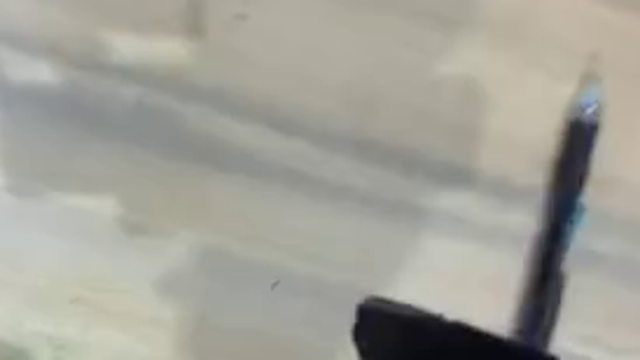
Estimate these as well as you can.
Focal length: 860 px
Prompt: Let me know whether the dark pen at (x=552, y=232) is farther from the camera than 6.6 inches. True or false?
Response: true

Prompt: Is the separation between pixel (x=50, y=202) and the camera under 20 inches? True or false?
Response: true

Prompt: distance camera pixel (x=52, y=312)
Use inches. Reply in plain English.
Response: Close to 14.4 inches.

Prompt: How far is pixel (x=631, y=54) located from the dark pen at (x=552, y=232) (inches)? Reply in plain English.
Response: Close to 3.2 inches.

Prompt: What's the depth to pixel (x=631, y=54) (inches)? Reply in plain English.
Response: About 14.9 inches from the camera.

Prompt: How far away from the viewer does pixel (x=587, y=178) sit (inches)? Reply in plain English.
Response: 15.6 inches, roughly.

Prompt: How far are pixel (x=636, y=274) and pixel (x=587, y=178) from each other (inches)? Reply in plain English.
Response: My estimate is 2.4 inches.

